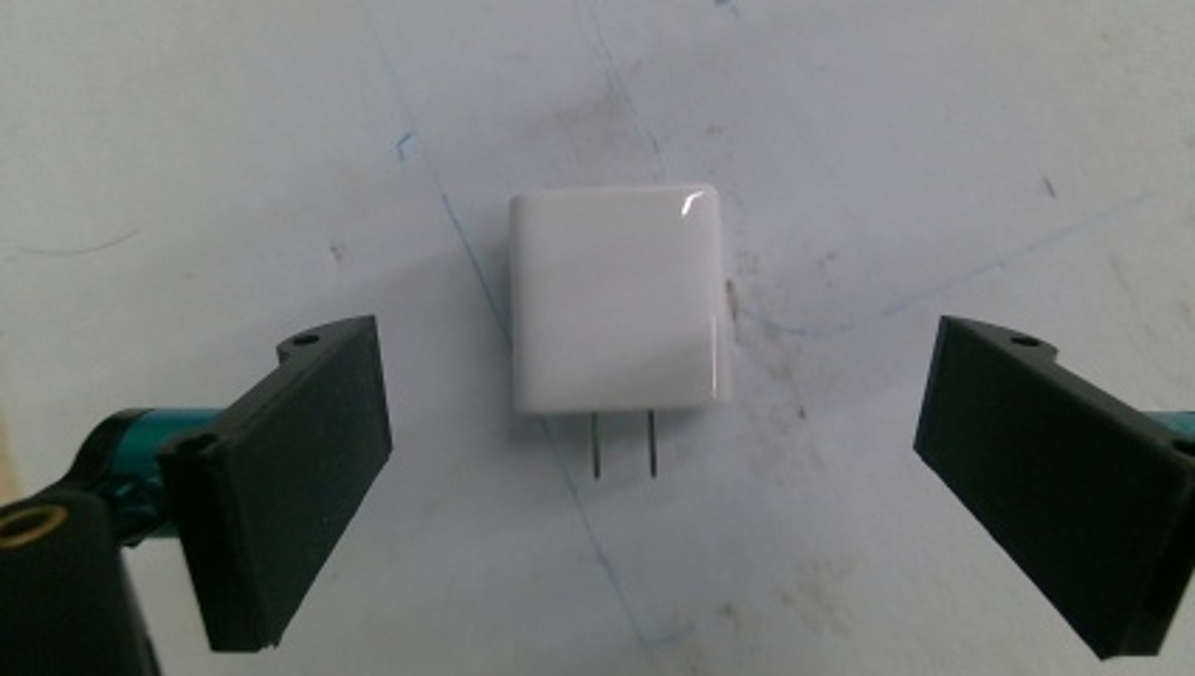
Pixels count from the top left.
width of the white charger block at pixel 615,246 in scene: 4 centimeters.
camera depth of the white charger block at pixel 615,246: 13 centimeters.
